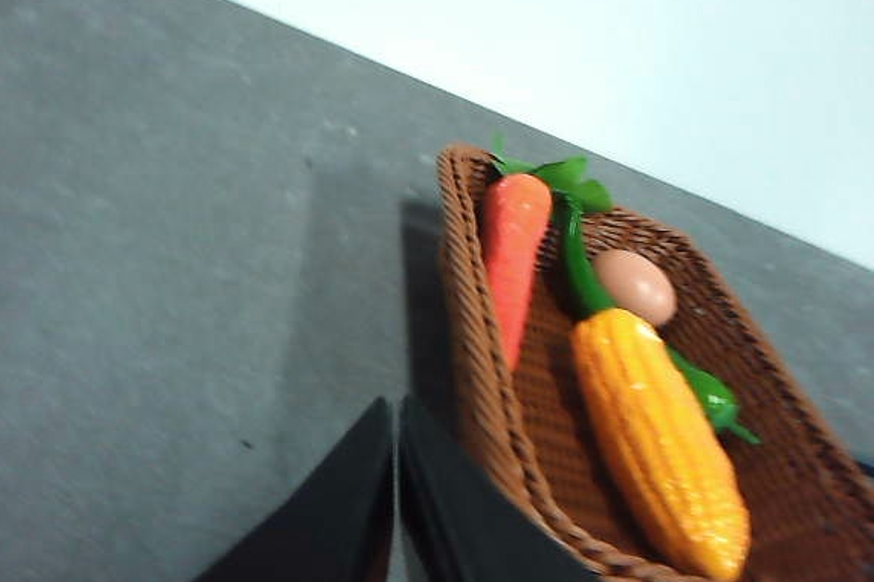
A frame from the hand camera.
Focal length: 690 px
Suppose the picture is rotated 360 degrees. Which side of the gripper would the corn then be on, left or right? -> Right.
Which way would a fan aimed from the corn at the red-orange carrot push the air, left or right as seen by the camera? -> Left.
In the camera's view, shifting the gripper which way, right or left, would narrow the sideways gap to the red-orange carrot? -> Right.
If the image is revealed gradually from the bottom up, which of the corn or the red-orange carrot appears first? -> The corn.
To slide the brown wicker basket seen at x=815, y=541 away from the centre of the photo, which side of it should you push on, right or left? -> Left.
